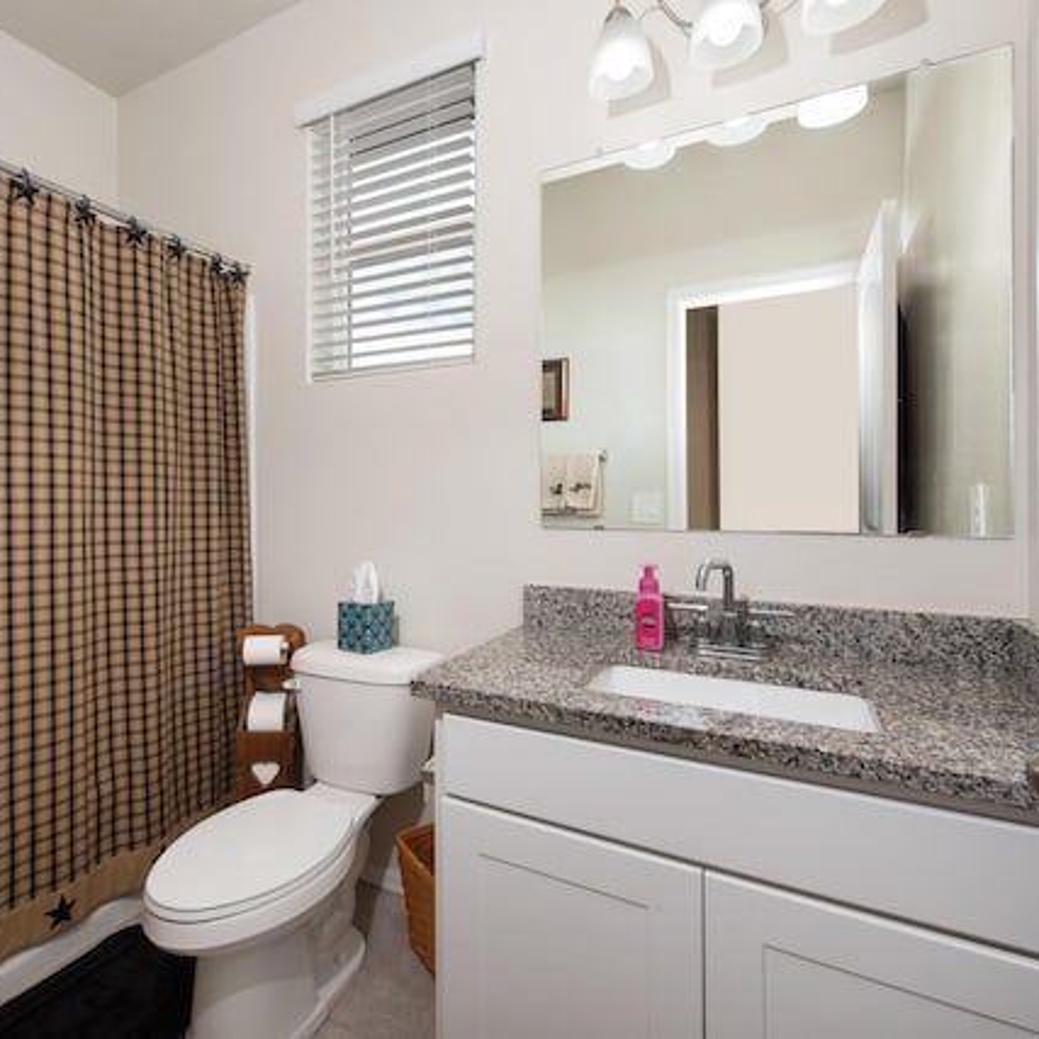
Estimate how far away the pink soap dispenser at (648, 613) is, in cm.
132.5
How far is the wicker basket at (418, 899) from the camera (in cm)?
147.5
